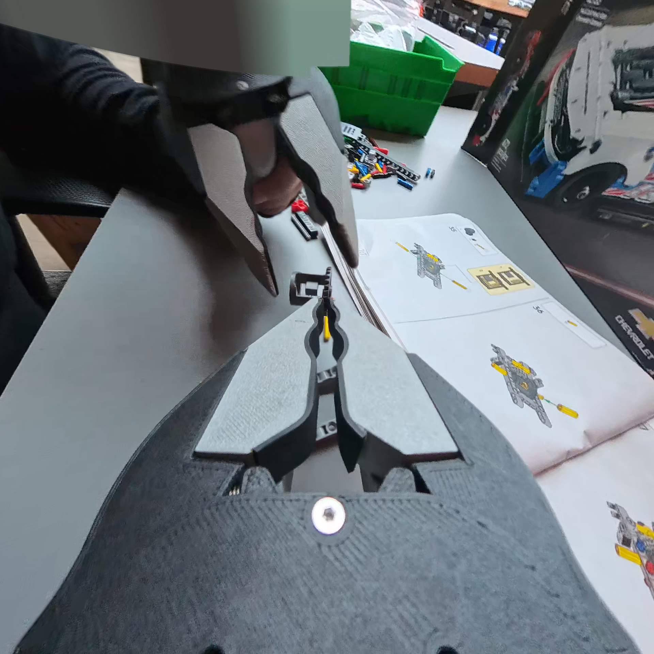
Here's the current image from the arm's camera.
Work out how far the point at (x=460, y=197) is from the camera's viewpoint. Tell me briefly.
The point at (x=460, y=197) lies at roughly 38.1 centimeters from the camera.

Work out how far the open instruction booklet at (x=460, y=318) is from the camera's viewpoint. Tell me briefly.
The open instruction booklet at (x=460, y=318) lies at roughly 23.8 centimeters from the camera.

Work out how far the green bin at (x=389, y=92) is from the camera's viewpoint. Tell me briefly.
The green bin at (x=389, y=92) lies at roughly 43.6 centimeters from the camera.

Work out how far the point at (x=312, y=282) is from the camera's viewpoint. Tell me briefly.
The point at (x=312, y=282) lies at roughly 16.2 centimeters from the camera.

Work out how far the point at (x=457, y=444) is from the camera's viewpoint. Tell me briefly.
The point at (x=457, y=444) lies at roughly 6.7 centimeters from the camera.

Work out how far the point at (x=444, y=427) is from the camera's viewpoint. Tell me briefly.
The point at (x=444, y=427) lies at roughly 7.0 centimeters from the camera.

